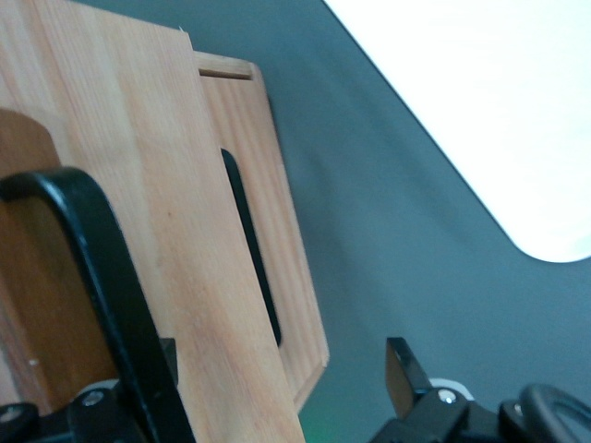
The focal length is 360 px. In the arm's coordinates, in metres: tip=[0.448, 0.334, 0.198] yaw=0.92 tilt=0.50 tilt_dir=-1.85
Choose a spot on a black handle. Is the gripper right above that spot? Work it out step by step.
Black handle: at (102, 276)
Going straight down, the gripper lands at: (394, 213)
Gap right in the picture ≈ -0.019 m
Gap up in the picture ≈ 0.055 m (measured parallel to the ground, though from here the point appears below the landing spot)
Picture right, in the arm's axes = (cos(yaw), sin(yaw)) = (cos(0.92), sin(0.92)) = (0.606, 0.796)
Picture up, in the arm's axes = (-sin(yaw), cos(yaw)) = (-0.796, 0.606)
Move = gap right × picture right + gap up × picture up = -0.019 × (0.606, 0.796) + 0.055 × (-0.796, 0.606) = (-0.055, 0.018) m
New position = tip + move = (0.448, 0.334) + (-0.055, 0.018) = (0.393, 0.352) m
Distance to move = √((-0.055)² + 0.018²) = 0.058 m
Lined up (within 0.02 m)? 0.058 ≥ 0.02, so no
